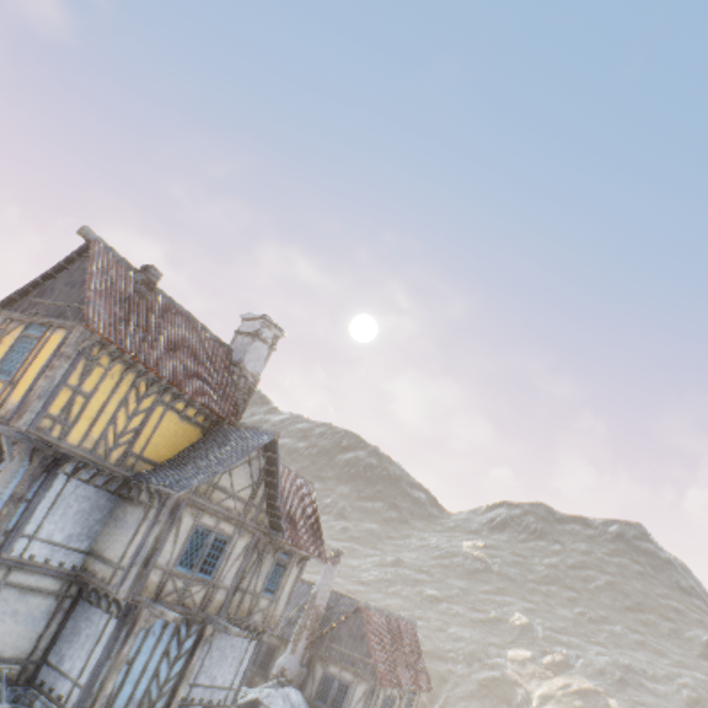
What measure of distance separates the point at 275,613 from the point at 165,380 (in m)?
10.8

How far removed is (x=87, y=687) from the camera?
1608cm

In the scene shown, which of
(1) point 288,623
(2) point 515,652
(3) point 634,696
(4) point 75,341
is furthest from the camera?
(2) point 515,652

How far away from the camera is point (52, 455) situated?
1675 cm

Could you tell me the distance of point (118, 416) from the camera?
17589mm

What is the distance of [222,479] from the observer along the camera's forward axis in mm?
18797

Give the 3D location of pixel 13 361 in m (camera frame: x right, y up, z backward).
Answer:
(-9.34, -0.23, -17.05)

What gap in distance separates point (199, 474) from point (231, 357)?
21.9ft

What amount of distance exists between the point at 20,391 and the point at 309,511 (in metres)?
13.1

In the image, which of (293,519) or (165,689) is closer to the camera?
(165,689)

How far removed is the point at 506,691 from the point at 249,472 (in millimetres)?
56834

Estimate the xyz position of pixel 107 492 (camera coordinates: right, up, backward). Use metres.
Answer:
(-7.37, -4.25, -18.31)

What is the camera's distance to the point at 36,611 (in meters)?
17.0

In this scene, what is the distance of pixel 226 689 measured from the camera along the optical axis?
71.9 feet

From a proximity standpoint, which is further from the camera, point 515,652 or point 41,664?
point 515,652

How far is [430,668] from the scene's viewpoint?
63.2 metres

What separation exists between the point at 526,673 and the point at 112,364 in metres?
69.1

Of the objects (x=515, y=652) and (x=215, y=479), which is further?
(x=515, y=652)

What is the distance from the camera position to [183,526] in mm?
17759

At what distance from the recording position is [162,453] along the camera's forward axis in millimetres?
19057

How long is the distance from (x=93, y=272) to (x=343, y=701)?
2298cm

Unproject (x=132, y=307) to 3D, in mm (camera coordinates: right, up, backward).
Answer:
(-6792, 1403, -18683)

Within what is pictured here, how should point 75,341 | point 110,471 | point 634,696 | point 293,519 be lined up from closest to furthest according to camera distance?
point 75,341, point 110,471, point 293,519, point 634,696
